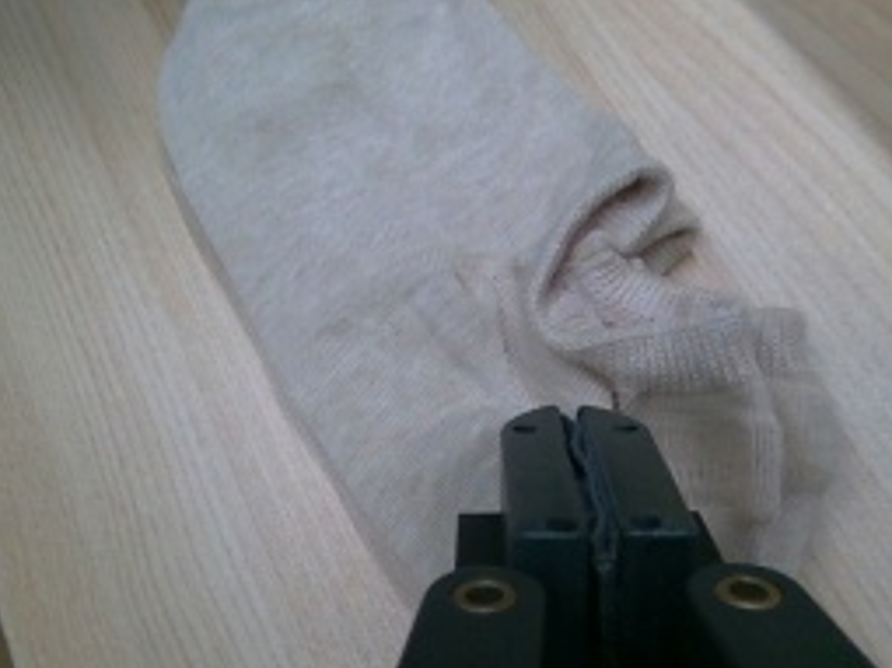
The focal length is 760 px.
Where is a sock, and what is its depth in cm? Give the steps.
Location: (411, 260)
Endpoints: (289, 407), (670, 179)
Span in pixels = √((670 - 289)² + (407 - 179)²) = 444 px
True span ≈ 8.7 cm
Depth = focal length · true span / span in pixels = 760 · 8.7 / 444 = 14.9 cm
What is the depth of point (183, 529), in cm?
15.0
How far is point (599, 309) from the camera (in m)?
0.13
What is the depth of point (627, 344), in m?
0.11
